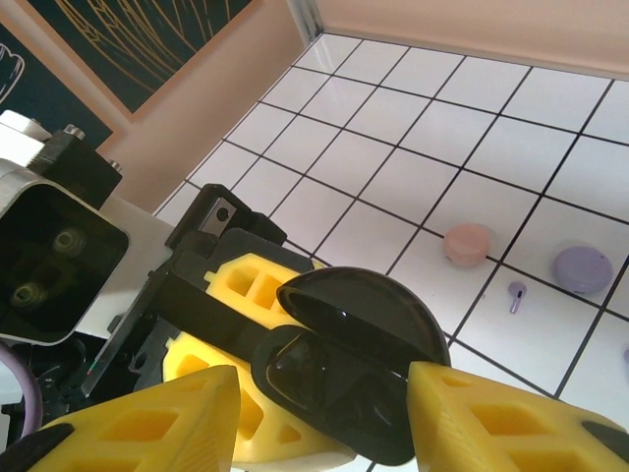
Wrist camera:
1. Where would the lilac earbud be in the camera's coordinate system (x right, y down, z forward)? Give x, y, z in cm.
20.8, 5.5, 39.7
